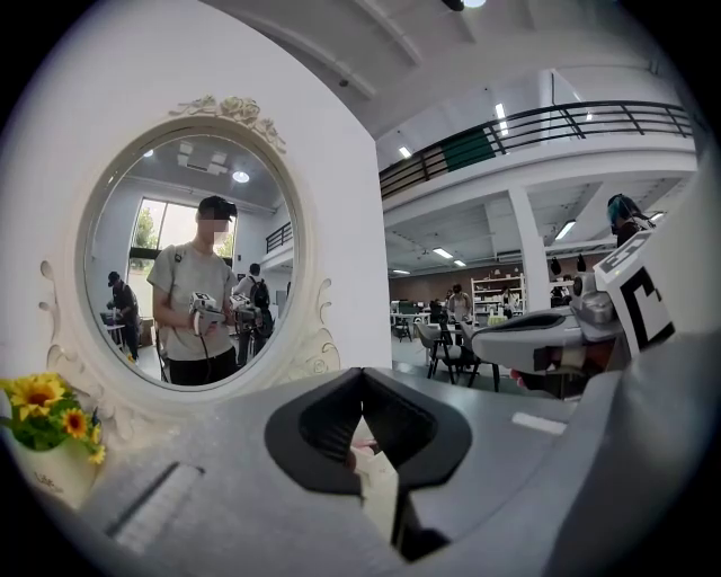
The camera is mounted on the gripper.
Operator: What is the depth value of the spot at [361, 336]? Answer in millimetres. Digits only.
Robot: 553
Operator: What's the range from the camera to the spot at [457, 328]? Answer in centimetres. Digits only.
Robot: 271.4
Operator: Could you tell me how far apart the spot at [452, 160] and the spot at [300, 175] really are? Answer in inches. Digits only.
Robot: 115.8
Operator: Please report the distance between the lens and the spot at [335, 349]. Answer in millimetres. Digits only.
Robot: 441
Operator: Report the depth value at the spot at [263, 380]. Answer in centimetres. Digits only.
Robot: 28.6
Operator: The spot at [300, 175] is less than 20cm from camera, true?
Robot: no
